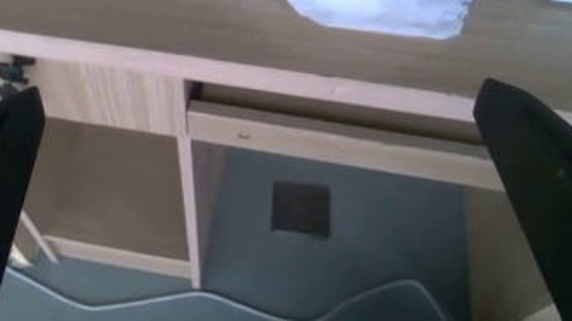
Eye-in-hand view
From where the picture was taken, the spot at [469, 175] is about 567 millimetres away.
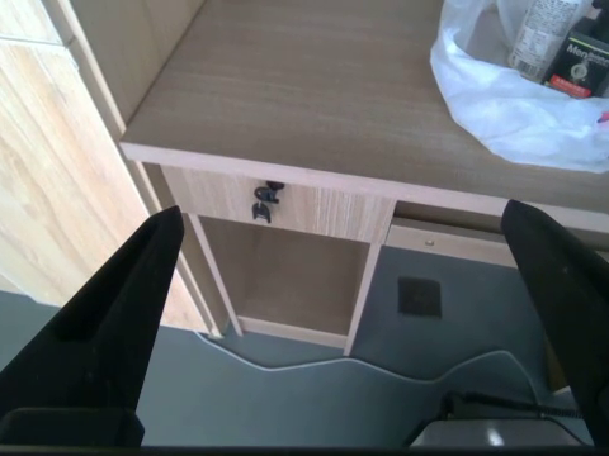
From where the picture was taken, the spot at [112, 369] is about 88 millimetres away.
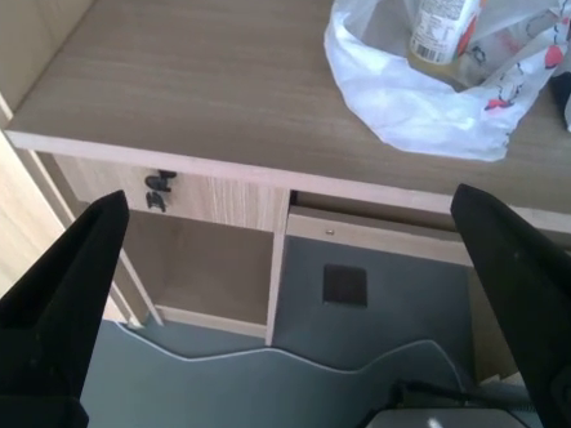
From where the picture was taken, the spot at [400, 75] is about 431 millimetres away.
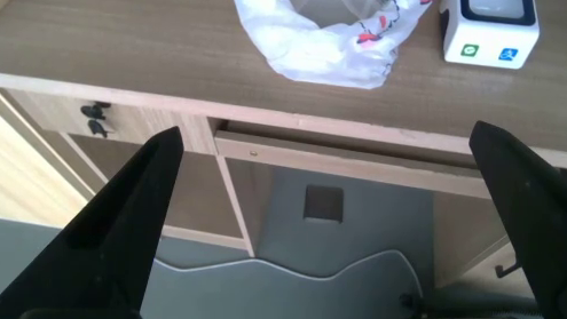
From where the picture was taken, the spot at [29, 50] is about 493 millimetres away.
